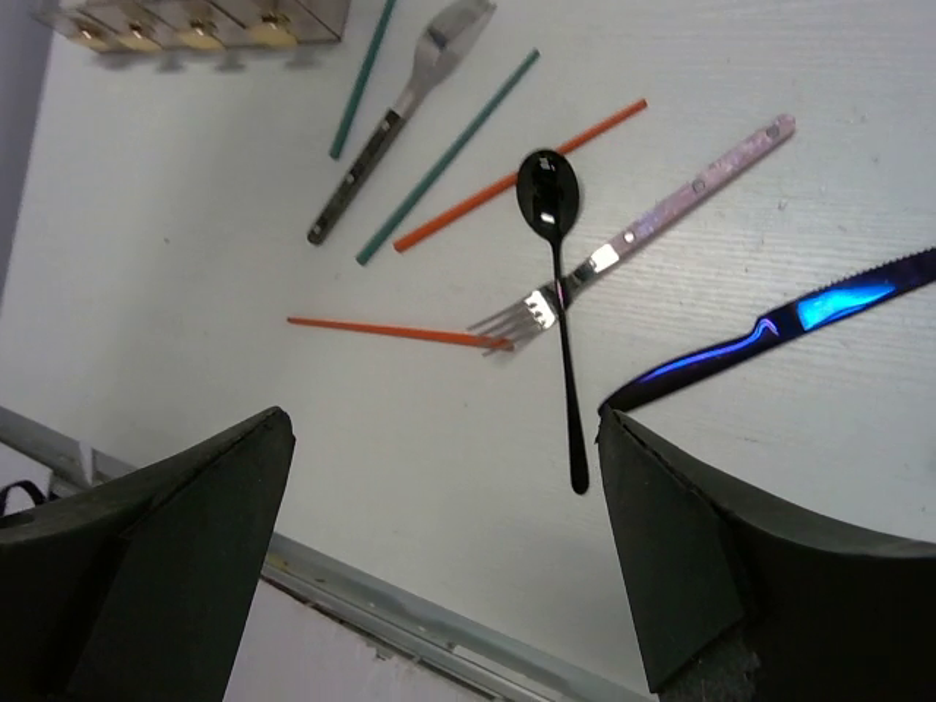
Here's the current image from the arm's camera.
### how much further does the gripper need to advance to be level with the orange chopstick at pixel (508, 182)
Use mm.
246 millimetres

### Please report the left/right offset of the black spoon from the gripper. Use mm.
Right 53 millimetres

### Which direction, left or right, aligns the end effector with the knife at pixel (882, 284)?
Right

### Can you confirm the jaws are lined up with the green chopstick at pixel (518, 73) to within 24 millimetres? Reply YES or NO.
NO

### Am I, at my fingertips, closer than 300 millimetres to the fork? Reply YES or NO.
YES

